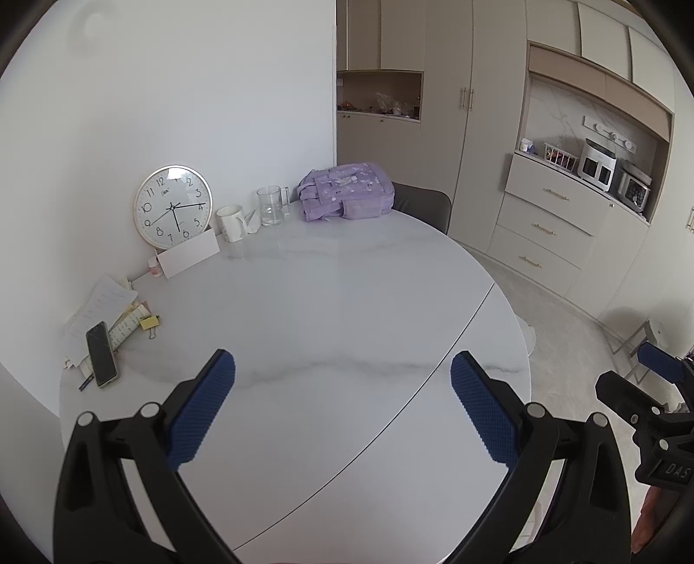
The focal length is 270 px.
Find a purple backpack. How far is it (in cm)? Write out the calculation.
Pixel: (347, 191)
Opposite edges: (299, 198), (393, 186)
Span in the image = sqrt((393 - 299)^2 + (198 - 186)^2) = 95 px
Real span: about 33.7 cm
Distance from the camera = focal length * real span / span in the image = 270 * 33.7 / 95 = 95.8 cm
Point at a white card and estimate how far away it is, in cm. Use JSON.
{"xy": [188, 257], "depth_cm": 68.9}
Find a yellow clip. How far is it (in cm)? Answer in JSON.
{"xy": [149, 323], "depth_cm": 51.9}
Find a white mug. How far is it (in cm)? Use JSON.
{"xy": [230, 222], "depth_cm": 75.6}
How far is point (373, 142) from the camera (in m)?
2.212
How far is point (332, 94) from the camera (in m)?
0.908
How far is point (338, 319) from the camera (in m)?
0.567
